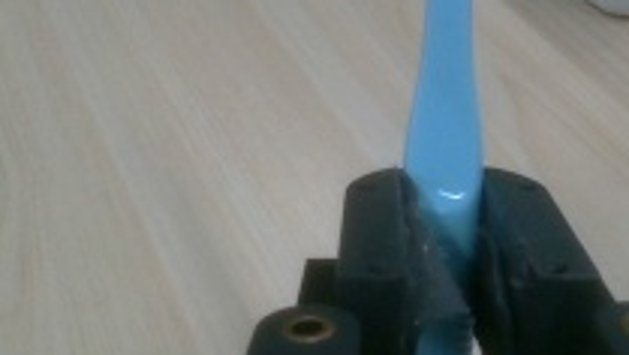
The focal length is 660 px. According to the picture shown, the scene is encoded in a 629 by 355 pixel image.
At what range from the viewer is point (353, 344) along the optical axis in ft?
0.219

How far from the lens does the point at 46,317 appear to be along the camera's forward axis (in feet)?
0.675

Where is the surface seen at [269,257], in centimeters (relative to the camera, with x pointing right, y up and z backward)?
(-1.4, -2.6, -21.3)

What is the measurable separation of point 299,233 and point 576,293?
15.1 centimetres

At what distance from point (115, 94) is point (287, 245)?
0.327 feet

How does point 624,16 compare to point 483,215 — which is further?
point 624,16

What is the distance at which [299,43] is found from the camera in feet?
0.909

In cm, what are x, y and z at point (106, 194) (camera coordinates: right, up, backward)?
(-7.0, -0.6, -23.3)

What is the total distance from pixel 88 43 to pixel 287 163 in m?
0.108

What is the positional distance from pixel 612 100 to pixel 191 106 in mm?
164

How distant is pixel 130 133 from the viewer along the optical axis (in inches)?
9.87

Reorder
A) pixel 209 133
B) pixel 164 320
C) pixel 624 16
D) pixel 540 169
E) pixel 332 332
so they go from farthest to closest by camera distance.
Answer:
1. pixel 624 16
2. pixel 209 133
3. pixel 540 169
4. pixel 164 320
5. pixel 332 332

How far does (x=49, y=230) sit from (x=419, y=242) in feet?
0.562

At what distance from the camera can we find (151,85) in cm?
26.6

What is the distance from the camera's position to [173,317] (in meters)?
0.202

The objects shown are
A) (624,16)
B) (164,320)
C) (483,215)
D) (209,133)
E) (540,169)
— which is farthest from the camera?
(624,16)

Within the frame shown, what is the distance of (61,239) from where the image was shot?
0.732 ft

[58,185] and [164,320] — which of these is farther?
[58,185]

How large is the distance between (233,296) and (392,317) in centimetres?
13.9

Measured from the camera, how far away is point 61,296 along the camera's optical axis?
0.210 meters

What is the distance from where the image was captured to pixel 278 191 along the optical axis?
23.0 centimetres

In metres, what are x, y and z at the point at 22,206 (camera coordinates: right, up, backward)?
(-0.098, -0.010, -0.232)
